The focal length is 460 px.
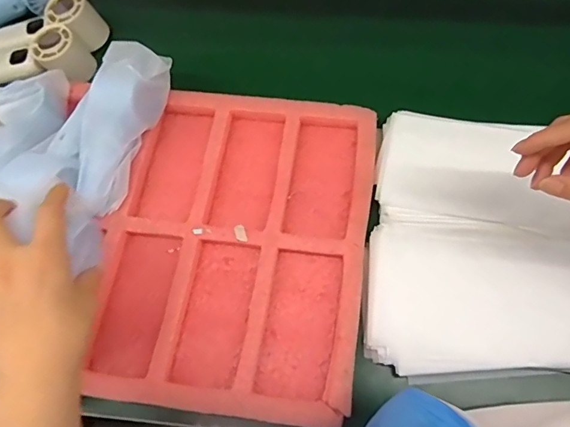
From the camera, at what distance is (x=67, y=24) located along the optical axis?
22.79 inches

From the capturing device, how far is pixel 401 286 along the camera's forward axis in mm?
449

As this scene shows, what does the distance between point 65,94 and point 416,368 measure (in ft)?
1.608

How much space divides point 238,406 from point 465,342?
21.7cm

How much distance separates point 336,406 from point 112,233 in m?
0.283

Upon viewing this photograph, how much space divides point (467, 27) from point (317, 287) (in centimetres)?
41.3

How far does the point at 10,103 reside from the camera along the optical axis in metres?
0.512

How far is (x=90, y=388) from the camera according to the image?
43.5 cm

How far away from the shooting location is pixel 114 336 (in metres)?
0.469

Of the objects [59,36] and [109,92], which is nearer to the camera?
[109,92]

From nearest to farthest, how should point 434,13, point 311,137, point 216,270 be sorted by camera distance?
1. point 216,270
2. point 311,137
3. point 434,13

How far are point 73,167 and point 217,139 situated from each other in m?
0.147

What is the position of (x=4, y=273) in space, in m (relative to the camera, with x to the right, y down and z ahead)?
(-0.190, 0.041, 0.327)

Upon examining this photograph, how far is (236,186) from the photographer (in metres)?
0.515

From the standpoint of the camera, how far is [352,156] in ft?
1.701

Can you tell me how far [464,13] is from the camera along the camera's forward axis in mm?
600

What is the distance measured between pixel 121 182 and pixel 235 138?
0.133 metres

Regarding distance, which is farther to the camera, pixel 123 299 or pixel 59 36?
pixel 59 36

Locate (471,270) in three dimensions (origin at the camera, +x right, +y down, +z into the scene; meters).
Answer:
(0.186, 0.056, 0.446)

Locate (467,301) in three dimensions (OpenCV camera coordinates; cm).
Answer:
(17.7, 8.5, 43.6)

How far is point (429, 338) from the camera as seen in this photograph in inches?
16.88

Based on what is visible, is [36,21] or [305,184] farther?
[36,21]

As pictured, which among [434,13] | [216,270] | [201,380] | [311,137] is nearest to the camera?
[201,380]
